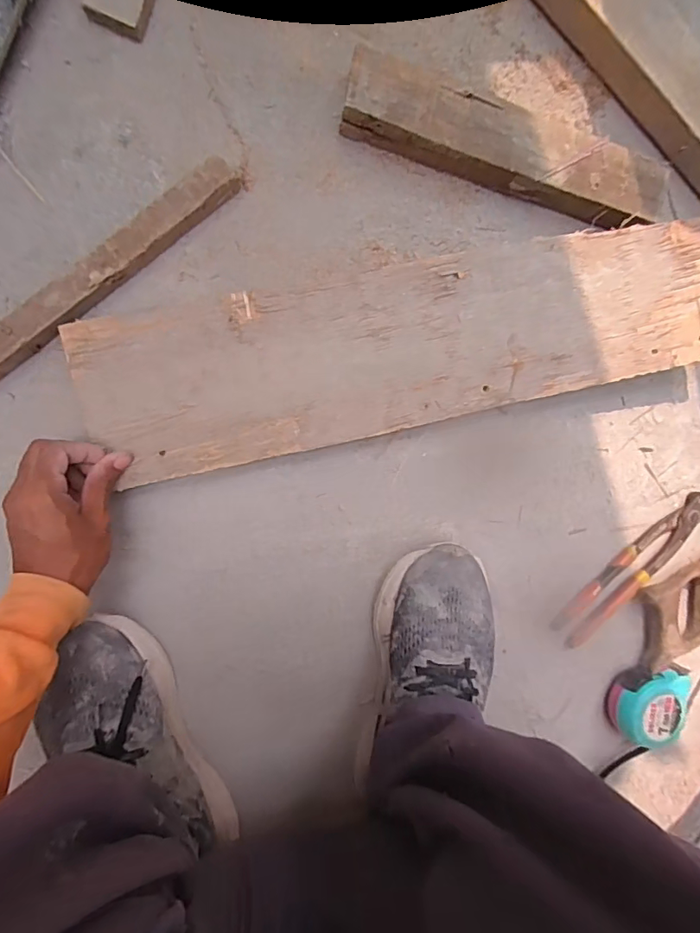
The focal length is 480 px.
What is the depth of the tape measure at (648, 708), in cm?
52.2
